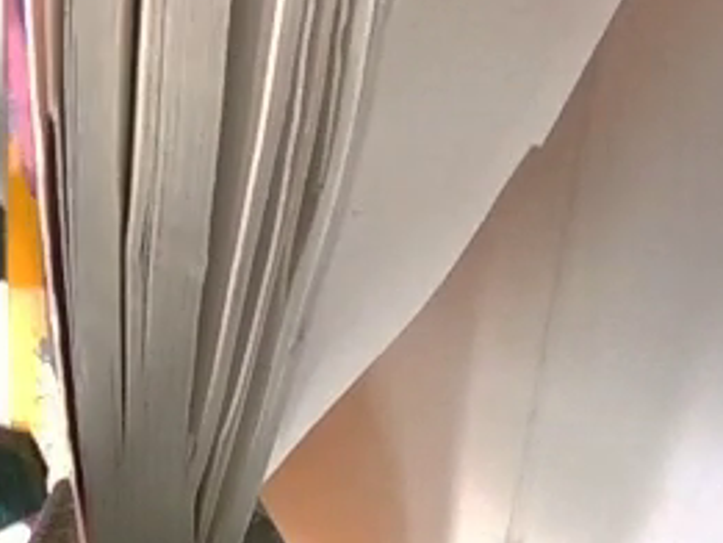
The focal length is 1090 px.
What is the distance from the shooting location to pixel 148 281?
0.316ft

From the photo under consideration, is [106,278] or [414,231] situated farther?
[414,231]

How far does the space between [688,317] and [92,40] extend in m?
0.077

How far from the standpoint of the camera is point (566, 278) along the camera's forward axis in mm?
141

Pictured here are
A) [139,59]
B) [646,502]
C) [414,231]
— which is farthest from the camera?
[646,502]

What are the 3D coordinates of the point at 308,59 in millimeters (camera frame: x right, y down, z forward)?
(-5, -18, 95)

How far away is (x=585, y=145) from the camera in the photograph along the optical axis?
0.443 ft

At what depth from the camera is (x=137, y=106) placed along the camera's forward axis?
0.091 meters

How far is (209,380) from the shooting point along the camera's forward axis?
0.332 ft

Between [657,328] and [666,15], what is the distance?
0.116 feet

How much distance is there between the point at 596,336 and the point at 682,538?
0.027 m

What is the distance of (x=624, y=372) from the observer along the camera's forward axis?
5.45 inches

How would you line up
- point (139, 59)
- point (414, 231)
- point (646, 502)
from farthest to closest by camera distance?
point (646, 502) → point (414, 231) → point (139, 59)

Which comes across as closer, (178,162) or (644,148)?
(178,162)

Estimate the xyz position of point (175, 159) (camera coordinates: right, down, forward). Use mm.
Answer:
(-16, -10, 93)

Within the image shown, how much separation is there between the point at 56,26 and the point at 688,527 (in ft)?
0.315

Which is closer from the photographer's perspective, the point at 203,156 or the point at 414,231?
the point at 203,156

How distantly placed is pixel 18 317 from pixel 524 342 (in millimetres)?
128

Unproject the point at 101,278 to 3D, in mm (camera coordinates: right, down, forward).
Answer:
(-23, 1, 95)

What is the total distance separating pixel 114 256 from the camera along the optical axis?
0.311 ft

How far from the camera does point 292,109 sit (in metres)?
0.096

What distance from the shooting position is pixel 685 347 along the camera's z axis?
0.435ft
